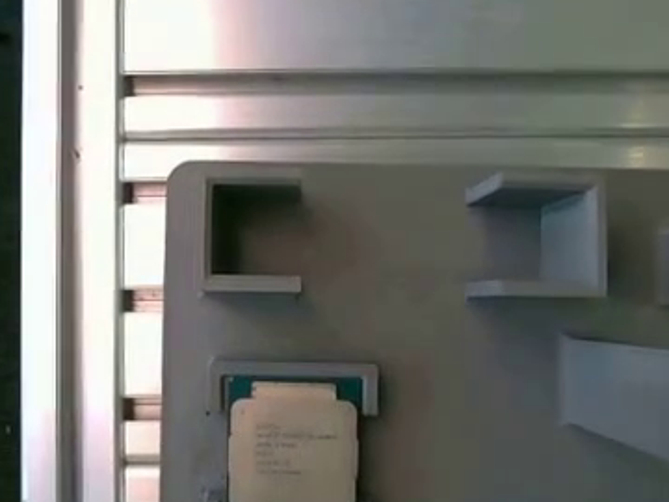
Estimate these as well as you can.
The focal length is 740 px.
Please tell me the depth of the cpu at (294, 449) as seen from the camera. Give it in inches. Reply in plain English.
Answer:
I'd say 9.6 in.
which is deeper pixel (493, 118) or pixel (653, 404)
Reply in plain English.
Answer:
Pixel (493, 118) sits farther back.
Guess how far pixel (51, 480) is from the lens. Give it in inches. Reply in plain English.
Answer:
Looks like 10.1 in.
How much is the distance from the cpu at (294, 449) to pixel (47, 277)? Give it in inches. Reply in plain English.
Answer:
About 4.3 in.
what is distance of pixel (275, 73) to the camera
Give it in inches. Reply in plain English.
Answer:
I'd say 10.8 in.
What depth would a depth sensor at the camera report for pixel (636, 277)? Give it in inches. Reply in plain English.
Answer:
The depth is 10.9 in.
